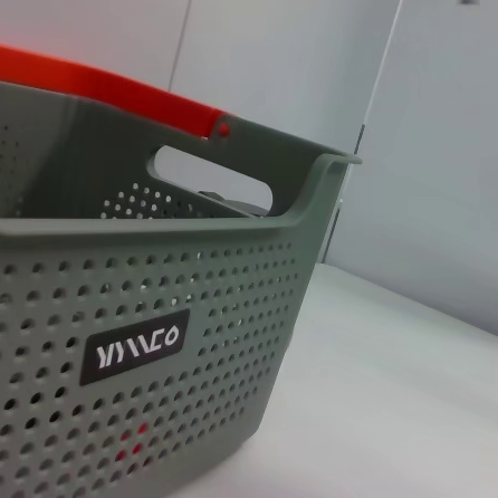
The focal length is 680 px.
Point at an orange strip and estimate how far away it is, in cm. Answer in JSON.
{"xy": [3, 63], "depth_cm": 46.5}
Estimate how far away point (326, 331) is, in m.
0.696
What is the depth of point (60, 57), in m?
0.512
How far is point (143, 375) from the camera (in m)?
0.295
